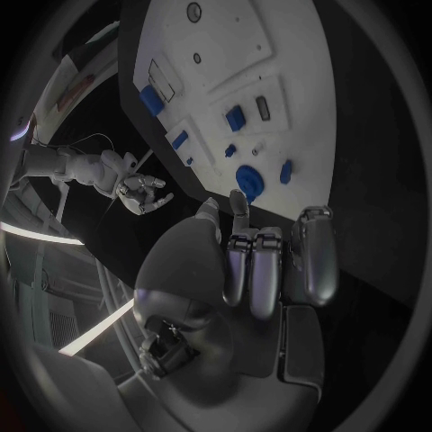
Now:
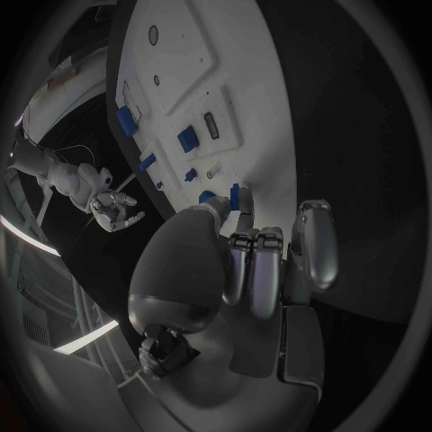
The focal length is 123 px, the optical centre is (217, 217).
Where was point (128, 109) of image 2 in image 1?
[152, 88]
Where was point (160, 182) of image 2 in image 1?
[190, 158]
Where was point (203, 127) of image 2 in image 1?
[254, 108]
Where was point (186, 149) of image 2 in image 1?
[234, 128]
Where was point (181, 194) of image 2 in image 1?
[213, 169]
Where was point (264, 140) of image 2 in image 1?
[311, 127]
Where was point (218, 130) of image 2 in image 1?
[269, 112]
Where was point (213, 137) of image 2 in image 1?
[263, 118]
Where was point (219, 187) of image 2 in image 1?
[259, 163]
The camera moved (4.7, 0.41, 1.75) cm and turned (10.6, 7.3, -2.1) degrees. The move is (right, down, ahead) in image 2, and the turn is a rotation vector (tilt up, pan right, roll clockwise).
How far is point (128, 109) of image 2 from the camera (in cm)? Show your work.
Match in image 1: (152, 88)
Lens distortion: too large to triangulate
Estimated depth ~ 20.8 cm
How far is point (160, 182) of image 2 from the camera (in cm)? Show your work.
Match in image 1: (190, 158)
Lens distortion: too large to triangulate
Estimated depth ~ 31.9 cm
